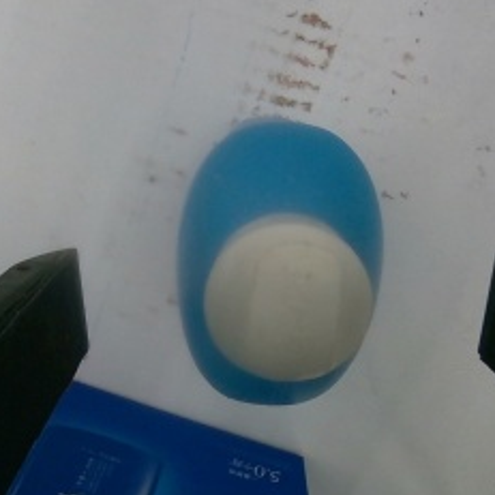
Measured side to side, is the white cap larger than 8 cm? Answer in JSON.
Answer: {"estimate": false}
